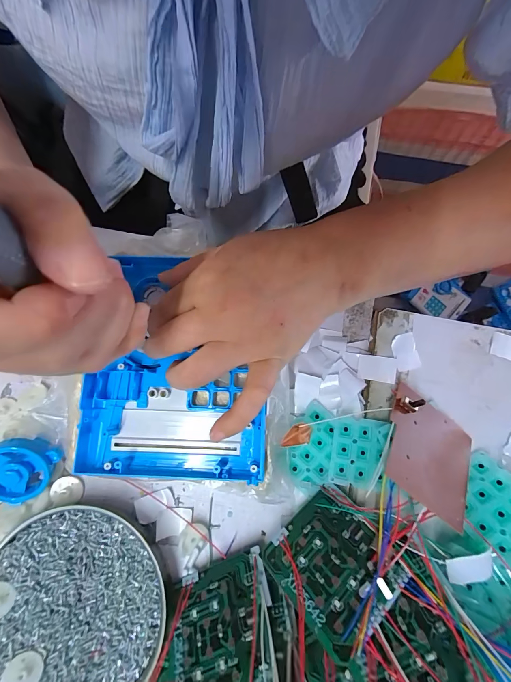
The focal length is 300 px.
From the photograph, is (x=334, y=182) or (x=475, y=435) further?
(x=334, y=182)

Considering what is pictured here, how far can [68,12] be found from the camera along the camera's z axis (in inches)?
6.32

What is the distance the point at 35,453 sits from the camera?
228 mm

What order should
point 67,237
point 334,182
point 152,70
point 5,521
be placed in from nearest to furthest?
point 67,237 < point 152,70 < point 5,521 < point 334,182

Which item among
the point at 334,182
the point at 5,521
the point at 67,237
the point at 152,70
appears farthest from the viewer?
the point at 334,182

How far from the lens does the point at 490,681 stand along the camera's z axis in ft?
0.50

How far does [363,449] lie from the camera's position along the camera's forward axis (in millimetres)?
229

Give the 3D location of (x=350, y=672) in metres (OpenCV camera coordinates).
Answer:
(0.052, 0.182, 0.166)

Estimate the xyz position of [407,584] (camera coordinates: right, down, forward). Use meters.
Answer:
(0.094, 0.150, 0.187)

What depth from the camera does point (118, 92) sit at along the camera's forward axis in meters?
0.19

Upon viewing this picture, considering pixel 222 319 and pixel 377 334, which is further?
pixel 377 334

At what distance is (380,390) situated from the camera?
245mm

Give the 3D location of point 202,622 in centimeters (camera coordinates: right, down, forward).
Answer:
(-3.6, 18.8, 20.2)

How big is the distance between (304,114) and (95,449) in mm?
269

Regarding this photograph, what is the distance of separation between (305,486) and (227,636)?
0.338 ft

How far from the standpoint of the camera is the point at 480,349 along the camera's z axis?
252 mm

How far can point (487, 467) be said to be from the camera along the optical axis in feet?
0.74

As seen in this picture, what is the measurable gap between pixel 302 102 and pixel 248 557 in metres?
0.31

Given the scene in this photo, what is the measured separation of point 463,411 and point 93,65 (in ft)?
1.14

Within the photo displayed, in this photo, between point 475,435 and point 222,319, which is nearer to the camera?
point 222,319

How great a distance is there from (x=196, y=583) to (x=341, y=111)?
1.112 ft

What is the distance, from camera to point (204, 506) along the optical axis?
244 mm

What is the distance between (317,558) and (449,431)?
13.5cm
